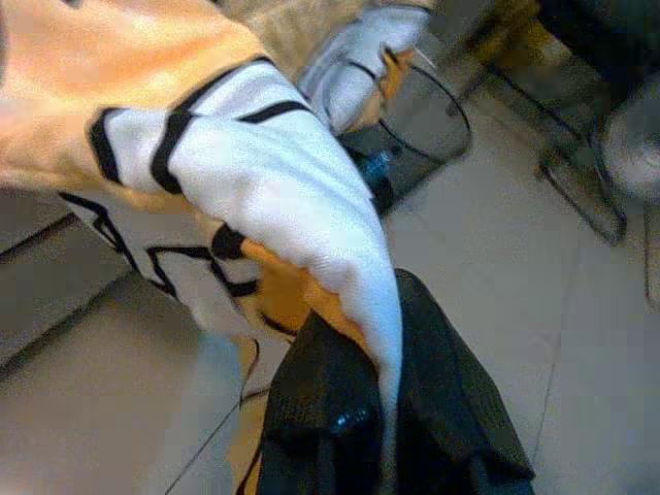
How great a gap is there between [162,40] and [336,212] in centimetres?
12.4

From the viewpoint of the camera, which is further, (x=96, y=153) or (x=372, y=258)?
(x=96, y=153)

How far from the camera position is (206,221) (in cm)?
8.5

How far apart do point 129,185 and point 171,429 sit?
56.1 cm

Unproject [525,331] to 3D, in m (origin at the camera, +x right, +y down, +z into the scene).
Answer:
(0.433, 0.188, 0.938)

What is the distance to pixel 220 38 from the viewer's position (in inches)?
6.32

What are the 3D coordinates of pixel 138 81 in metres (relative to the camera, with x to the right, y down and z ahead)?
(-0.069, -0.059, 0.148)

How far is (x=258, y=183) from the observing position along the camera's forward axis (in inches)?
2.94

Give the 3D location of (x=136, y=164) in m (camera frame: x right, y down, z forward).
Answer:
(-0.046, -0.019, 0.097)

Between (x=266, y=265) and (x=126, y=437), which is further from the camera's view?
(x=126, y=437)

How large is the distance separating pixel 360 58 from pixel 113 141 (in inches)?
19.57

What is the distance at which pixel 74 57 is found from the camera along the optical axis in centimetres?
14.1

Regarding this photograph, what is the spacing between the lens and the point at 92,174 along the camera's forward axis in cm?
11.3

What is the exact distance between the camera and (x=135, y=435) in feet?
1.789

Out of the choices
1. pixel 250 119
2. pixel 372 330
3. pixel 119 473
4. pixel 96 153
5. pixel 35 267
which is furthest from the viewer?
pixel 119 473

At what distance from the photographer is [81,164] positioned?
0.113 m

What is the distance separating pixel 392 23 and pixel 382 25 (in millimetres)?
18

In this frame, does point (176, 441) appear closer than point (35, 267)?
No

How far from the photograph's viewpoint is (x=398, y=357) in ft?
0.205

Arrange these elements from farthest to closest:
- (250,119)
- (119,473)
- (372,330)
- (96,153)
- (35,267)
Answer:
(119,473) → (35,267) → (250,119) → (96,153) → (372,330)

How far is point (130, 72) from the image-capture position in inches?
5.80

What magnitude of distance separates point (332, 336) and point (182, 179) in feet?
0.150

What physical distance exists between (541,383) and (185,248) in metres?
0.960
